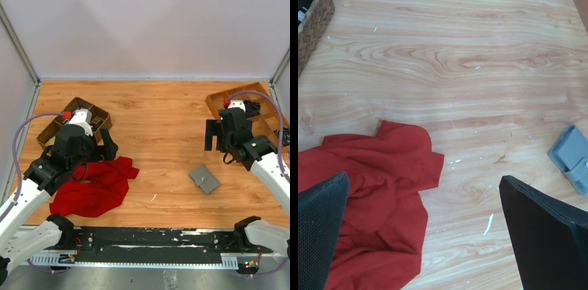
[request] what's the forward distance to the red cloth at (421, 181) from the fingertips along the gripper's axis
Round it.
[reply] 11 cm.
